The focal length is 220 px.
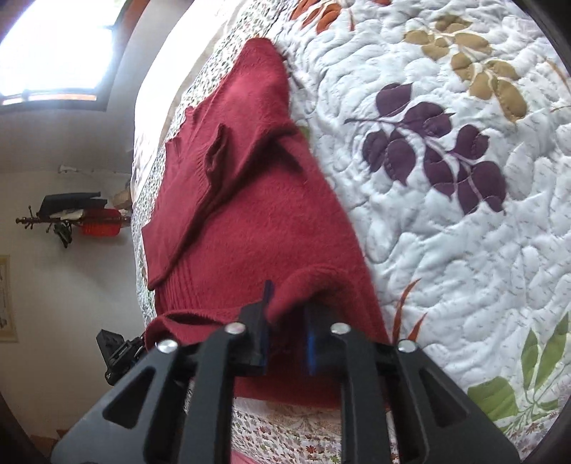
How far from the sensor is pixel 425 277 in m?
0.095

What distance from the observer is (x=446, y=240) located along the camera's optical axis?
0.084 meters

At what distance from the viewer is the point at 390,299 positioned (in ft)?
0.370

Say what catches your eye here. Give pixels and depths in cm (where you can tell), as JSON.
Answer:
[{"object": "wall rack", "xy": [71, 217]}, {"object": "quilt", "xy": [445, 214], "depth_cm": 8.3}]

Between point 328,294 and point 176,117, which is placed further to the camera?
point 176,117

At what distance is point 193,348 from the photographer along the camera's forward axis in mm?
75

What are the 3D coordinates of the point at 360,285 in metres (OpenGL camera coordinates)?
(0.044, -0.030, -0.121)

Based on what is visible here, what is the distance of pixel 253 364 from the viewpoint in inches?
2.64

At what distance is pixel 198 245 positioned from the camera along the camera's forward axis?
0.271 metres

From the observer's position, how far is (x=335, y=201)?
13.1cm

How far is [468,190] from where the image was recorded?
2.95 inches

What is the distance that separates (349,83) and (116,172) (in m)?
2.993

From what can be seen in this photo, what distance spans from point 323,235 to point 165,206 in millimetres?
337

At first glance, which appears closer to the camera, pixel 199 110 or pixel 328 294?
pixel 328 294

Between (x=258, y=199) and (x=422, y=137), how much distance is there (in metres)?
0.138

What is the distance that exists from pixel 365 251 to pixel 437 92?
0.345 ft

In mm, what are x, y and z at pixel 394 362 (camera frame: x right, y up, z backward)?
(40, -47, -64)
